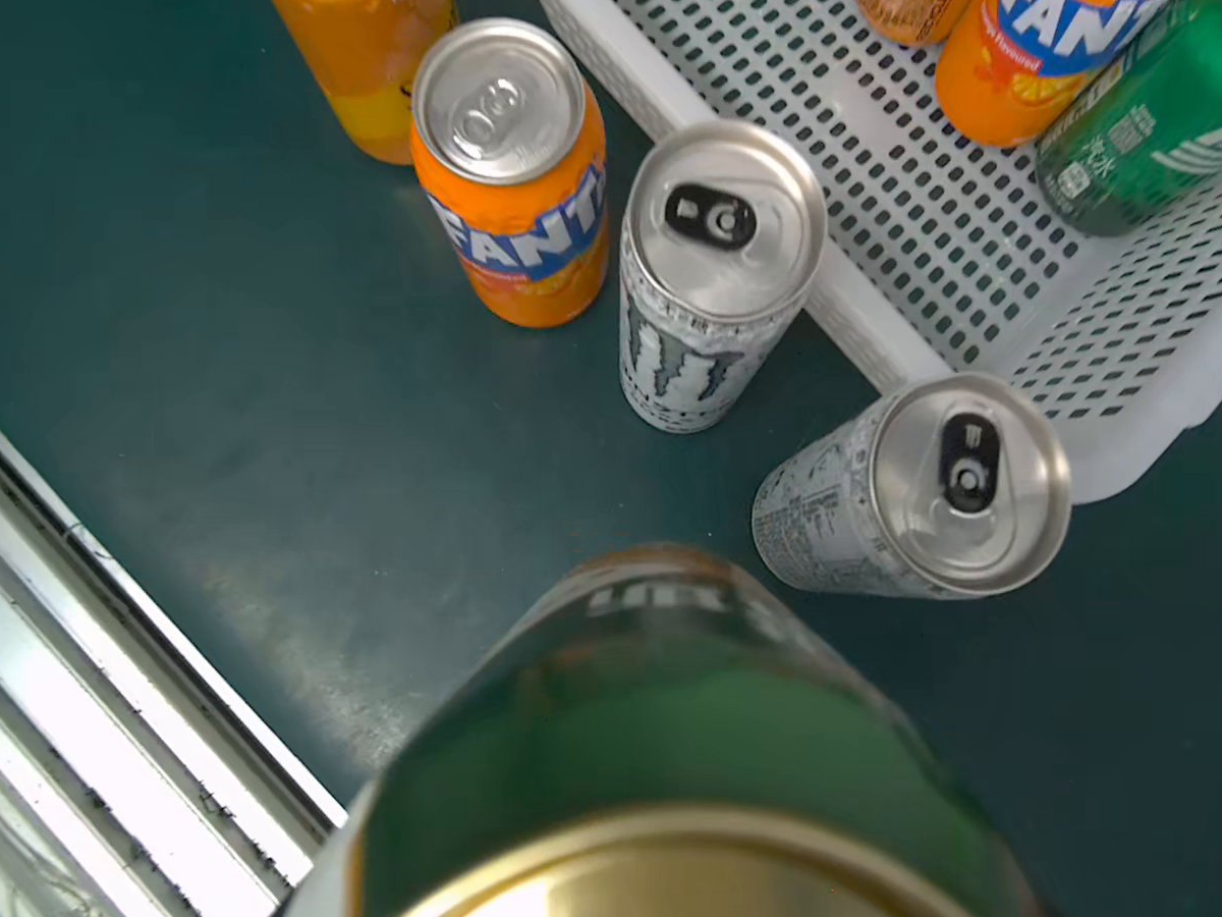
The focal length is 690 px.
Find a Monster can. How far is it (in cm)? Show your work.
Pixel: (710, 274)
Edge pixels: (619, 252), (804, 306)
Span in the image = sqrt((804 - 619)^2 + (306 - 252)^2) = 193 px
Physical span ≈ 5.2 cm
Distance from the camera = focal length * physical span / span in the image = 690 * 5.2 / 193 = 18.6 cm
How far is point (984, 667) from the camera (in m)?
0.320
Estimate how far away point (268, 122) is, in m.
0.339
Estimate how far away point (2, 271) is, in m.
0.313
